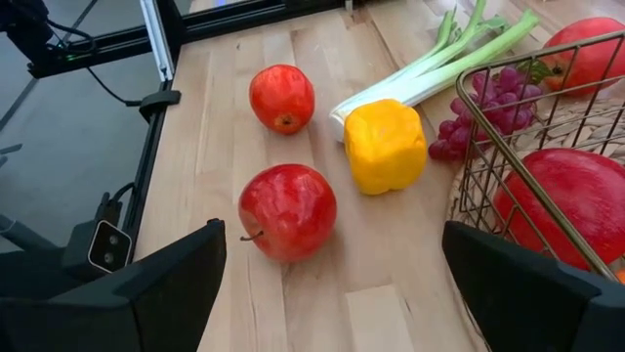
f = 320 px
Question: What is the Euclidean distance between pixel (257, 42) and pixel (149, 215)? Use millimetres.
Answer: 337

Question: Give the 3D distance separating pixel (450, 30) and pixel (210, 181). Use millimetres.
Answer: 379

Question: camera to pixel (210, 181) distance pls
Use millimetres.
Answer: 356

